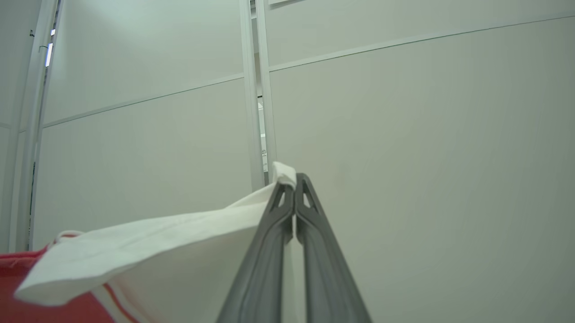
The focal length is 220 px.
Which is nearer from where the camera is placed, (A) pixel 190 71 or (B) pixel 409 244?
(B) pixel 409 244

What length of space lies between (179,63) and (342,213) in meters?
0.653

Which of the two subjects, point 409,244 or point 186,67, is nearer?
point 409,244

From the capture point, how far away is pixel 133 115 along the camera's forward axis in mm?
701

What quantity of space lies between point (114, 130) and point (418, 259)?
925 mm

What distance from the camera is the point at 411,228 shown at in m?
0.487

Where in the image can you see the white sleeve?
[157,242]

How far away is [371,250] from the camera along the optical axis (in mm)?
498

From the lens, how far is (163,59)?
0.703m

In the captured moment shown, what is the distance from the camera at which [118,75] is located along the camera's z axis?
0.732 m

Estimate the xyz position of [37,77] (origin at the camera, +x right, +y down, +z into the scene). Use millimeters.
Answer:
(-926, -304, 781)

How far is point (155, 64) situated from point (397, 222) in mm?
834

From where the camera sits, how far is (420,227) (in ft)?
1.580

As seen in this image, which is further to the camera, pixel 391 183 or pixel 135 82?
pixel 135 82

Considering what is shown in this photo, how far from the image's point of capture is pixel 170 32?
2.302 feet

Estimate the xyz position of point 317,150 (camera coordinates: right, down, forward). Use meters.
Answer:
(0.080, -0.020, 0.553)

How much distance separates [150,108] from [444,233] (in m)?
0.856

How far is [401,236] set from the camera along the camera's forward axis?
1.607ft
